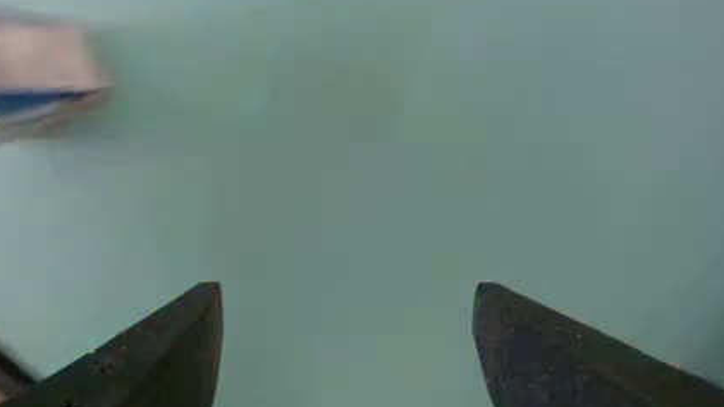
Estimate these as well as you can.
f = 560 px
Input: Checking: how far is the surface at [241, 217] from my camera right now in cm? Answer in a sentence.
Output: I'd estimate 30.6 centimetres.
Input: The surface at [332, 134] is how far from the camera in cm? Tell me briefly.
Output: Maybe 28.9 centimetres.
Input: Could you work out the distance between the surface at [501, 255] and the surface at [470, 354] in cm? Tell me briefly.
Output: Best guess: 5.6 centimetres.
Input: For this image, determine the depth of the surface at [138, 71]. Answer in cm. Answer in a sentence.
Output: I'd say 30.1 centimetres.
